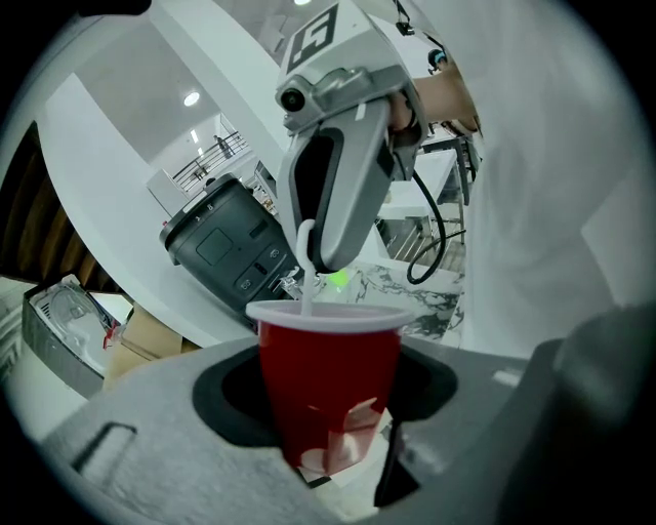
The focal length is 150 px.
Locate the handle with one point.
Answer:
(304,269)

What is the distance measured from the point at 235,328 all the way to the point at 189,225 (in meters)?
0.68

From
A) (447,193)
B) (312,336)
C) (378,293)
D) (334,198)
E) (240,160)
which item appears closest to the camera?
(312,336)

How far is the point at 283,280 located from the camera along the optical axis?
40.2 cm

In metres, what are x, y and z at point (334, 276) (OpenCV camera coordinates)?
(0.019, 0.050, 0.492)

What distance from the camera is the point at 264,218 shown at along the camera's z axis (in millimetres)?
806

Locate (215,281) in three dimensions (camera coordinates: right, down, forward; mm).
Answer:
(-581, 107, 690)

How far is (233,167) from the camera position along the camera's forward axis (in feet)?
11.86

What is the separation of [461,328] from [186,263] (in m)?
1.02

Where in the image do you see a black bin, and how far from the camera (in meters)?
(221, 246), 0.672 meters

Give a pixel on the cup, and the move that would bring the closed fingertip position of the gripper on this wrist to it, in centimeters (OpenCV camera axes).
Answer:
(328, 379), offset (-0.8, -0.6, -5.8)

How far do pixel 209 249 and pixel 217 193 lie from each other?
0.28 m

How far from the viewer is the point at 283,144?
1.427 feet

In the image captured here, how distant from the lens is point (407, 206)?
0.56 m

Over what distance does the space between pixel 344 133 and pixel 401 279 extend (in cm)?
38.7

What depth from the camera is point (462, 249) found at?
3.065 ft

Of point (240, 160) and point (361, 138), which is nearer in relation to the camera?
point (361, 138)

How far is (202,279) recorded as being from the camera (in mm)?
667

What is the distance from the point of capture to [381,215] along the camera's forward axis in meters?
0.70
